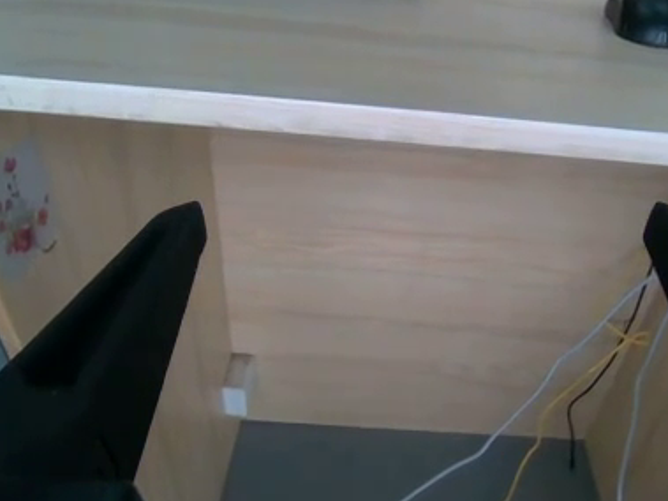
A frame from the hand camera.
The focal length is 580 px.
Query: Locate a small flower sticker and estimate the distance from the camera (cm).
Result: x=18, y=217, 38.3 cm
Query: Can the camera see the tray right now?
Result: no
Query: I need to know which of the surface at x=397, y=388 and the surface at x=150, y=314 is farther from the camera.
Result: the surface at x=397, y=388
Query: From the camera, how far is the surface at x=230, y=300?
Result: 96.7 cm
